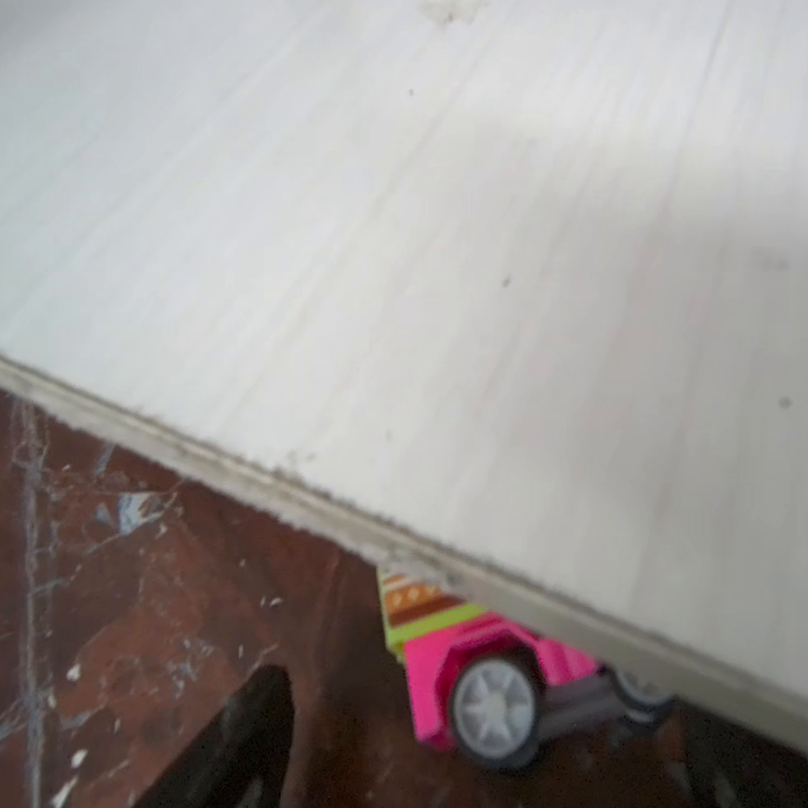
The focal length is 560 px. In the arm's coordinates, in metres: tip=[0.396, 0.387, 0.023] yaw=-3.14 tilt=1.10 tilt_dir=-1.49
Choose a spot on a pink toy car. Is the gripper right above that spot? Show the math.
Pink toy car: at (503, 687)
Spot straight below the gripper: (471, 692)
Offset right in the picture ≈ 0.007 m
Offset up in the picture ≈ -0.001 m
Picture right, in the arm's axes = (cos(yaw), sin(yaw)) = (cos(-3.14), sin(-3.14)) = (-1.000, -0.002)
Picture up, in the arm's axes = (-sin(yaw), cos(yaw)) = (0.002, -1.000)
Move = offset right · picture right + offset up · picture up = 0.007 · (-1.000, -0.002) + (-0.001) · (0.002, -1.000) = (-0.007, 0.001) m
Goal = tip + move = (0.396, 0.387) + (-0.007, 0.001) = (0.389, 0.388) m
Length of the move = √((-0.007)² + 0.001²) = 0.007 m
Lined up (within 0.02 m)? 0.007 < 0.02, so yes
